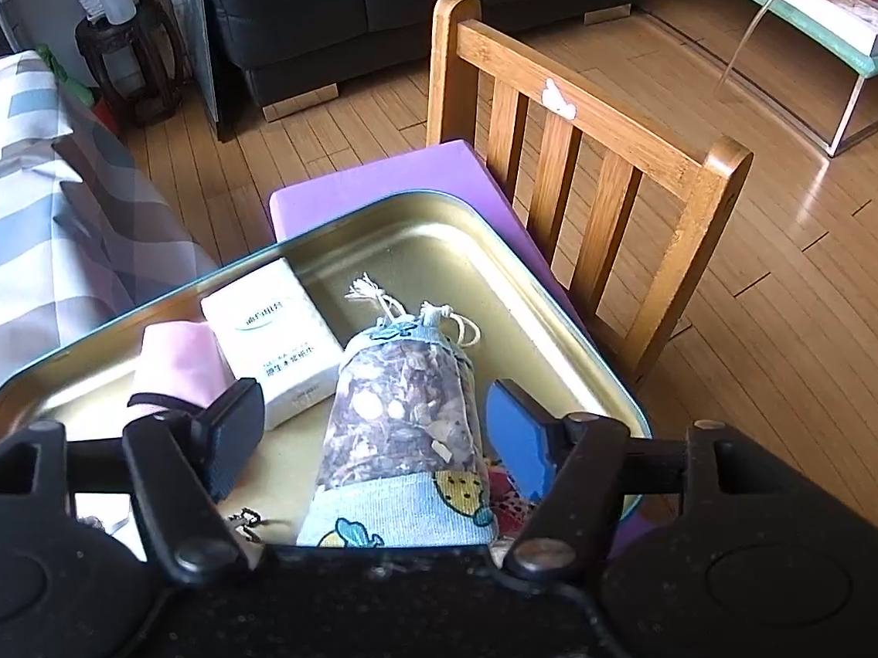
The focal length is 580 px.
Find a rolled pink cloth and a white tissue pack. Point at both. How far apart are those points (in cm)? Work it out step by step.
Rolled pink cloth: at (179, 367), depth ~ 25.1 cm
White tissue pack: at (270, 334), depth ~ 26.8 cm
Offset in the image plane ~ 4.3 cm
Depth offset = 26.8 - 25.1 = 1.7 cm
Total distance = sqrt(offset in the image plane**2 + depth offset**2) = sqrt(4.3**2 + 1.7**2) = 4.6 cm
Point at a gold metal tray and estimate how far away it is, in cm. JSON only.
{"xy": [440, 233], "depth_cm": 31.8}
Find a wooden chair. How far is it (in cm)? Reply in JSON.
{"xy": [553, 174], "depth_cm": 34.9}
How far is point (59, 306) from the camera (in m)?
0.34
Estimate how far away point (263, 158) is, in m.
1.02
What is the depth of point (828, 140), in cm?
89.1
